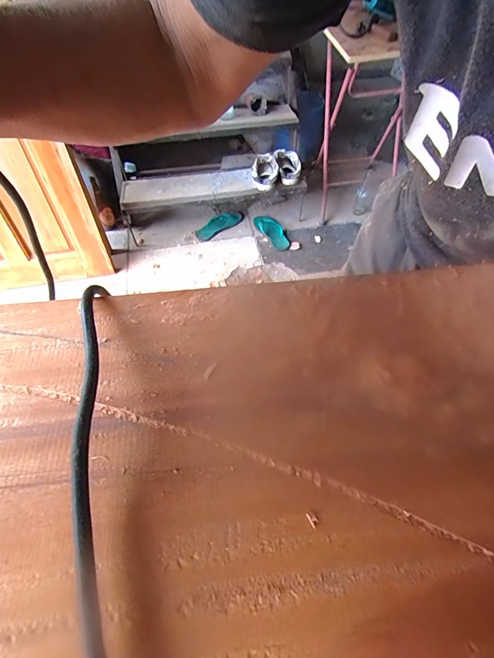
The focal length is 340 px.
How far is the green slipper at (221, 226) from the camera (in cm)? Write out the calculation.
Edges: (196, 237), (241, 213)
Physical span parallel to the image plane ≈ 25.8 cm
Apparent span = √((241 - 196)² + (237 - 213)²) = 51 px
Depth = focal length · physical span / apparent span = 340 · 25.8 / 51 = 172.0 cm
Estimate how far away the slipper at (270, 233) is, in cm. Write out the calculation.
Edges: (257, 216), (288, 249)
Physical span parallel to the image plane ≈ 22.3 cm
Apparent span = √((288 - 257)² + (249 - 216)²) = 45 px
Depth = focal length · physical span / apparent span = 340 · 22.3 / 45 = 168.5 cm
